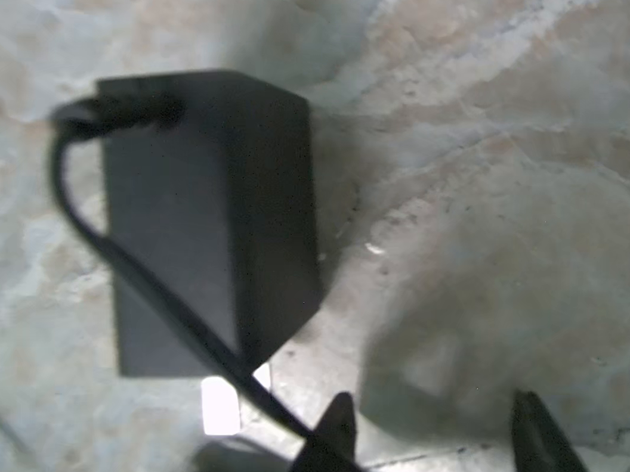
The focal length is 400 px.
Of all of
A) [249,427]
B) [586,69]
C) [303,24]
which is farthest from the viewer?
[249,427]

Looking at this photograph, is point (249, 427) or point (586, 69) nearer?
point (586, 69)

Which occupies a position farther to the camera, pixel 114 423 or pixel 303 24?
pixel 114 423

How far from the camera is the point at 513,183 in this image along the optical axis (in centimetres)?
8.6

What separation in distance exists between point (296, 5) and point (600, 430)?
0.121m

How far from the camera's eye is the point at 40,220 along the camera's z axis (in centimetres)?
13.3

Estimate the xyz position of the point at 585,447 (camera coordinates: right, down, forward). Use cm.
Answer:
(6.4, 4.8, 8.9)

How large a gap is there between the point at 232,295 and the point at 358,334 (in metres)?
0.039

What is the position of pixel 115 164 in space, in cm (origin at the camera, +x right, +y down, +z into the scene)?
(-3.2, -1.2, 8.1)

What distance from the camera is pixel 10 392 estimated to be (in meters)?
0.144

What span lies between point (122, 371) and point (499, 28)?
0.099m

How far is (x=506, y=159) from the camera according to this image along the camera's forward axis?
85 mm

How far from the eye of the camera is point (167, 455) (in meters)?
0.130

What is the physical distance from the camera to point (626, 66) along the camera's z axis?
0.237ft

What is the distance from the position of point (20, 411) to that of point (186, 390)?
4.9cm

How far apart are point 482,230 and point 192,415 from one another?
0.089 meters

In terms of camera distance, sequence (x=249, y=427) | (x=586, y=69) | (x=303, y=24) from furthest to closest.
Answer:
(x=249, y=427), (x=303, y=24), (x=586, y=69)

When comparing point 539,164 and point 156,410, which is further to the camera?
point 156,410

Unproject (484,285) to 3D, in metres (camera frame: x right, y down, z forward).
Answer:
(0.041, 0.011, 0.092)

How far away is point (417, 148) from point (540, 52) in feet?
0.116

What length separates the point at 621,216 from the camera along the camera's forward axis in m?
0.078

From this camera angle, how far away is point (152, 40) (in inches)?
4.47

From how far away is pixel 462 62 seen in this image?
0.086 meters
